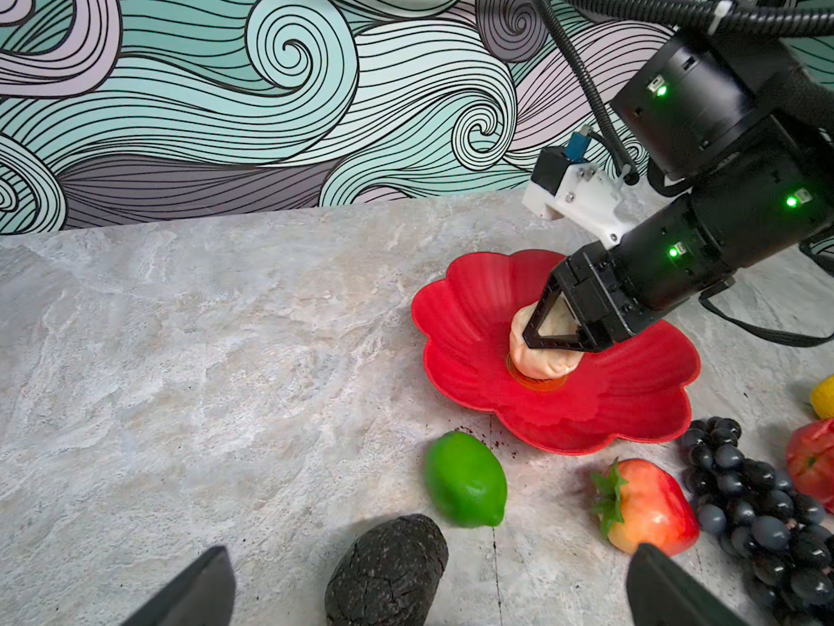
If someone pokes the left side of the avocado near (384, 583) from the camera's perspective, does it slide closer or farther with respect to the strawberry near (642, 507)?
closer

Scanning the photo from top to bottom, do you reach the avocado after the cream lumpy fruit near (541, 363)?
yes

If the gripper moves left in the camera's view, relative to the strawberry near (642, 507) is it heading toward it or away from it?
away from it

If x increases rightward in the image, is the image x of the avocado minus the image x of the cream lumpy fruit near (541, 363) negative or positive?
negative

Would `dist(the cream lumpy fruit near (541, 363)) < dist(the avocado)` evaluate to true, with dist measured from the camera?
no

